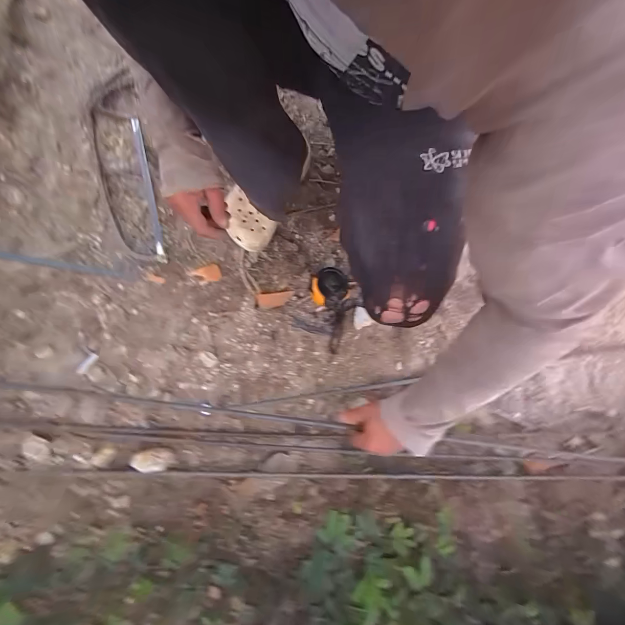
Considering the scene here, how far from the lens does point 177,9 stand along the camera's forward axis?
11.67 inches

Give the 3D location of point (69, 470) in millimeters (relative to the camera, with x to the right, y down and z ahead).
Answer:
(-363, 236, 455)

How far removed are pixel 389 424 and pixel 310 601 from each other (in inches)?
11.08

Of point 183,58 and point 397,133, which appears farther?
point 397,133

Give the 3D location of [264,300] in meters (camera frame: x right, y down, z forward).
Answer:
(-0.095, -0.024, 0.602)

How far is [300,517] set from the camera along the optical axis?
20.76 inches

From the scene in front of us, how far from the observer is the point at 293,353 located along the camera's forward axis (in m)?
0.60

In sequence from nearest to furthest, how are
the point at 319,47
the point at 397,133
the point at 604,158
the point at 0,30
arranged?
1. the point at 604,158
2. the point at 319,47
3. the point at 397,133
4. the point at 0,30

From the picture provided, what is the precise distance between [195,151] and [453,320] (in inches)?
24.00

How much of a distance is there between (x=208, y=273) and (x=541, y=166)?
1.677ft

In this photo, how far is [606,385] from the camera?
794mm

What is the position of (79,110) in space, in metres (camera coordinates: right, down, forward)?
(-0.437, -0.379, 0.569)

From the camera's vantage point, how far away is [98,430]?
1.565 feet

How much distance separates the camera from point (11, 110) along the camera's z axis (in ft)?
1.76

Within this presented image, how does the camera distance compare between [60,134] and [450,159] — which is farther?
[60,134]

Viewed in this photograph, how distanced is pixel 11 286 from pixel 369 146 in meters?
0.60

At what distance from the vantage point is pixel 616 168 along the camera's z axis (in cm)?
16.1

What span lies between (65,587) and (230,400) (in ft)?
1.02

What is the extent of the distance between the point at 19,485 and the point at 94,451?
0.10m

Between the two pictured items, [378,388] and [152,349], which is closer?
[152,349]

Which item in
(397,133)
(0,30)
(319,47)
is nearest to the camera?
(319,47)

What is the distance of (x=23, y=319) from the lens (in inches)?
18.81

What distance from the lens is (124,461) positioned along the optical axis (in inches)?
18.70
